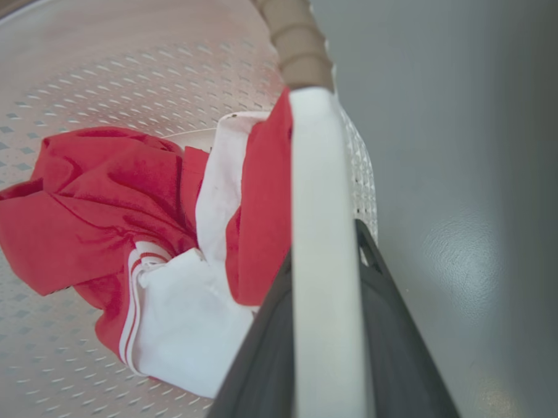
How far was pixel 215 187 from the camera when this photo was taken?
0.559 feet

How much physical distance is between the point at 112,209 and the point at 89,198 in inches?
0.55

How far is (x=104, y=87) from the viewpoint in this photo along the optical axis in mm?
180

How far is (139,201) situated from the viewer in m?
0.18

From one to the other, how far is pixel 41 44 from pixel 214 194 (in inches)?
4.05

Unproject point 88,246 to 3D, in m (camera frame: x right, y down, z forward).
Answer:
(-0.103, 0.020, 0.179)

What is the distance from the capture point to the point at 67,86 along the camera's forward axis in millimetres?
176

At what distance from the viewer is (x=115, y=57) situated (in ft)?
0.52

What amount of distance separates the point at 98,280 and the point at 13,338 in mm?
72

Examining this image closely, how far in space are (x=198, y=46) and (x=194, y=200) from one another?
0.266ft

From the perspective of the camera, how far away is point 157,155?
18.8 centimetres

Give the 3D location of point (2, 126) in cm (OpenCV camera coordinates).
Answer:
(-15.3, -4.6, 18.3)

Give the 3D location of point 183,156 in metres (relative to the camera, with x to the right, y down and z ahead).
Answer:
(-0.059, -0.033, 0.199)

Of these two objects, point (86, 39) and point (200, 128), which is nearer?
point (86, 39)

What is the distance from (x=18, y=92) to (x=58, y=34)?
50mm

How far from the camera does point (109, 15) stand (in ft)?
0.44

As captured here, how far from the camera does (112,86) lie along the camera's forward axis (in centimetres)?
17.9

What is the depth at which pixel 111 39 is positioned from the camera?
14.6cm

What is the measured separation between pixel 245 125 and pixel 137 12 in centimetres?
6.9
